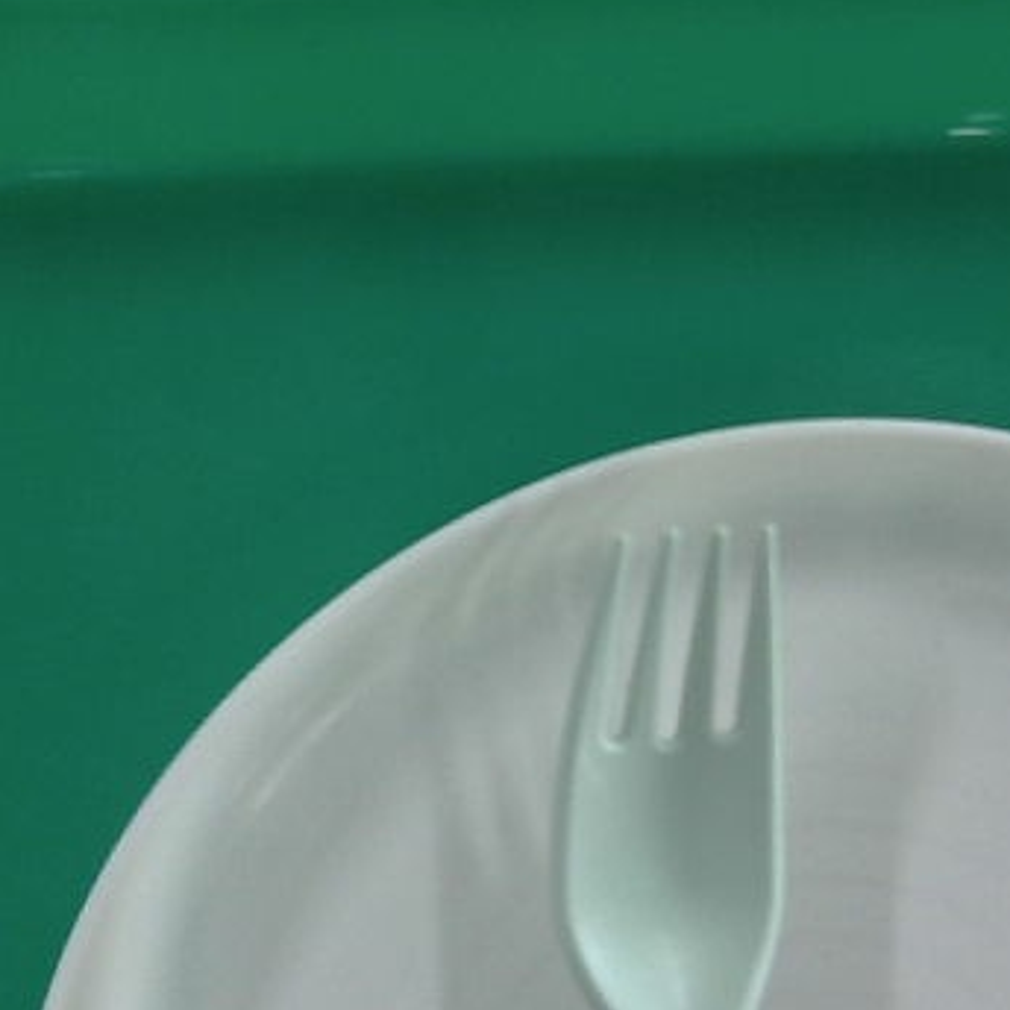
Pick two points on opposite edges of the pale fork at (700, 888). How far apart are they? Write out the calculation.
Real span ~ 2.6 cm
Endpoints: (559, 888), (782, 888)
Span in pixels = 782 - 559 = 223 px
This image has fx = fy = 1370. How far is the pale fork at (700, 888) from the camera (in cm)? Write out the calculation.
Distance = focal length * real span / span in pixels = 1370 * 2.6 / 223 = 16.0 cm
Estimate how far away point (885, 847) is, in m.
0.168
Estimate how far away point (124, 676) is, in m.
0.167
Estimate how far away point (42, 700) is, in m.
0.166
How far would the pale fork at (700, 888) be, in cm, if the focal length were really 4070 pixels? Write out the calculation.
Distance = focal length * real span / span in pixels = 4070 * 2.6 / 223 = 47.5 cm
